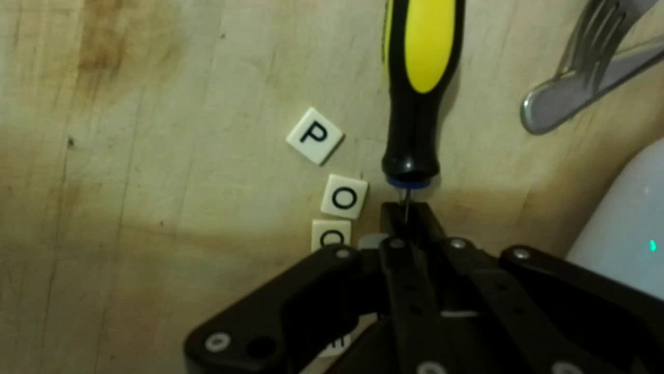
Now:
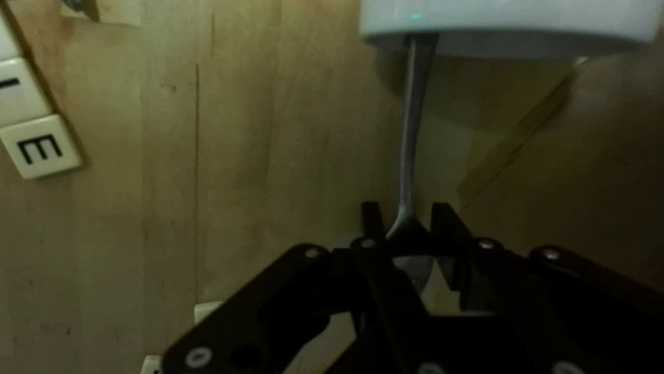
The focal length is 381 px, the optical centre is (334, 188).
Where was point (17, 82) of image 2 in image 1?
hidden
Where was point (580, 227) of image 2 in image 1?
out of view
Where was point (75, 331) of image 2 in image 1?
out of view
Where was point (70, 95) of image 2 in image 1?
hidden
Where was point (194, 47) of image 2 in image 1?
hidden
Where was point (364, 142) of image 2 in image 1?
hidden
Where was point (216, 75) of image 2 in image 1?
hidden
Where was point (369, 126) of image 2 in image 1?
hidden
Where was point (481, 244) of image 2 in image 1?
on the gripper
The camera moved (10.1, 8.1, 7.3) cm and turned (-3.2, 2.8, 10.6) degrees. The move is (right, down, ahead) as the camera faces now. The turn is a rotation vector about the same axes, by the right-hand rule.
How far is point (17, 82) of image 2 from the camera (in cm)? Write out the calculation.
Match in image 1: hidden, so can't triangulate
Estimated depth: about 12.1 cm
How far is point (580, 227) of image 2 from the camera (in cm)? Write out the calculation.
Match in image 1: out of view, so can't triangulate
Estimated depth: about 20.8 cm
